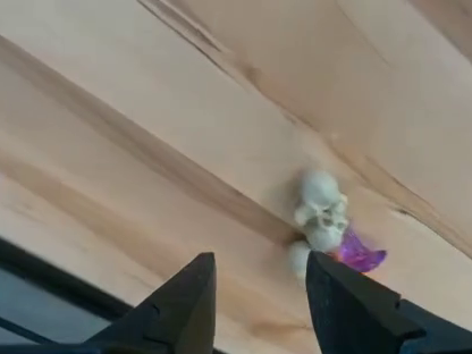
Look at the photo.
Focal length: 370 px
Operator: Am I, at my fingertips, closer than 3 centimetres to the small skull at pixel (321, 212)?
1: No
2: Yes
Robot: 1
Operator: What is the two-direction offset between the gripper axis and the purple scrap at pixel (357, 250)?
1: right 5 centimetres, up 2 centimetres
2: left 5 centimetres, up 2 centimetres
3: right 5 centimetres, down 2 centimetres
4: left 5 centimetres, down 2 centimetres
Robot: 3
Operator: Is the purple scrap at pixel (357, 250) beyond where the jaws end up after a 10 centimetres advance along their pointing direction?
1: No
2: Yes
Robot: 1
